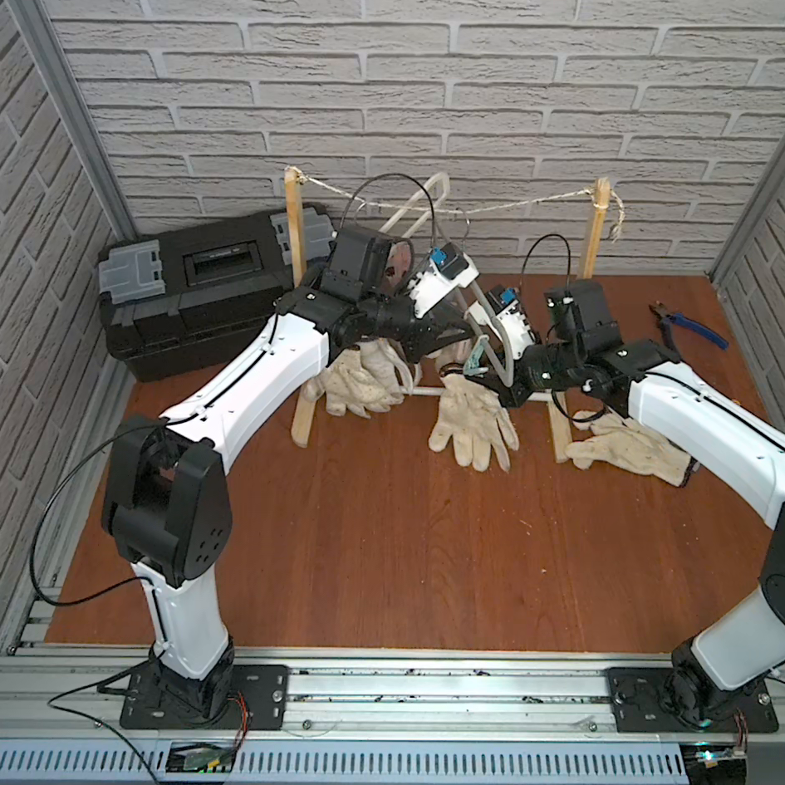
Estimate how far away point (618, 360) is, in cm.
62.6
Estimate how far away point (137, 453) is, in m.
0.48
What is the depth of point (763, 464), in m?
0.49
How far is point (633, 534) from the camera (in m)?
0.90
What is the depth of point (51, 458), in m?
0.95
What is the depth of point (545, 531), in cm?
89.9
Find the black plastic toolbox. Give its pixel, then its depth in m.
(187, 305), 0.950 m
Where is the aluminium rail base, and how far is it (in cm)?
(458, 735), 74.8 cm
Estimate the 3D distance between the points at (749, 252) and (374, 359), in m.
0.79
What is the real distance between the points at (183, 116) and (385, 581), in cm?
80.7
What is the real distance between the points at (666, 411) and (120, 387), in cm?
90.8
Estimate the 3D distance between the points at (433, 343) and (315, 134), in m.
0.49
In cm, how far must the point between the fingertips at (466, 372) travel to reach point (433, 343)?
10.7
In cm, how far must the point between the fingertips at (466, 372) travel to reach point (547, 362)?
14.3
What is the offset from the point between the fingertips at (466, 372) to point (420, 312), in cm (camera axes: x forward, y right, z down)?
-11.0, -6.7, -8.0
